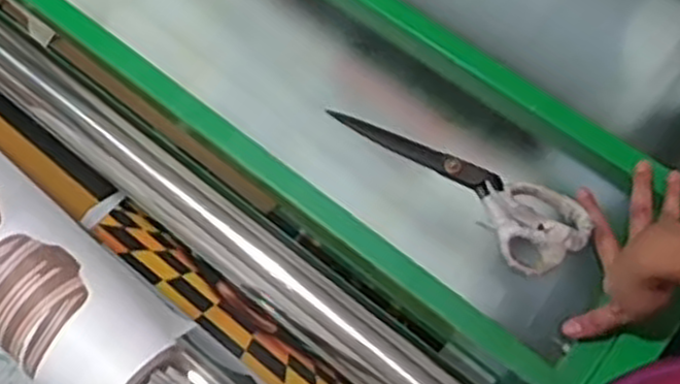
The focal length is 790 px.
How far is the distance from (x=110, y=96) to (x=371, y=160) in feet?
1.262

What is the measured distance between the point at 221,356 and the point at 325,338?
0.486 metres

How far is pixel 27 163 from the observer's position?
1.417 metres

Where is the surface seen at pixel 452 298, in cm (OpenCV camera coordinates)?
(11.3, 10.7, 80.1)

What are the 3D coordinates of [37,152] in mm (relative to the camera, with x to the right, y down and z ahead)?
(-544, -71, 1410)

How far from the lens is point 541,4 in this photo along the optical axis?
46.45 inches

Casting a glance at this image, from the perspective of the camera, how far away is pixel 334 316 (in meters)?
0.800

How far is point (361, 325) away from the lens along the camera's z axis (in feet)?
2.615

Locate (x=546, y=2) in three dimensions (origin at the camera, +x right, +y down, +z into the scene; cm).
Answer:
(30.6, -28.0, 117.4)

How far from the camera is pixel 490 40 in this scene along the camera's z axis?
1.227 meters

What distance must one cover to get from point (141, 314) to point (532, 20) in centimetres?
72.5

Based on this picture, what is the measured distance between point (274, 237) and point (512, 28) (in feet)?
1.904

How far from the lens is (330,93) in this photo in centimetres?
116.6

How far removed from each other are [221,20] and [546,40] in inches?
19.68

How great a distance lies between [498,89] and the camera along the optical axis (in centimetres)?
89.7

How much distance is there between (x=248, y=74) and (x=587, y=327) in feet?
2.112

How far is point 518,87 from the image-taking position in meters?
0.888

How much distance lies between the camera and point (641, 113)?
118.3 centimetres

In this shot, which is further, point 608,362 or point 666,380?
point 608,362

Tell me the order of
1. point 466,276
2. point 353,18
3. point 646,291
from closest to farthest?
point 646,291 < point 353,18 < point 466,276

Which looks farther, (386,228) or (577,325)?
(386,228)

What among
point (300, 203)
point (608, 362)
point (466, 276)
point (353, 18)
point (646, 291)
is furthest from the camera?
point (466, 276)

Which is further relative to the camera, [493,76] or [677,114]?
[677,114]
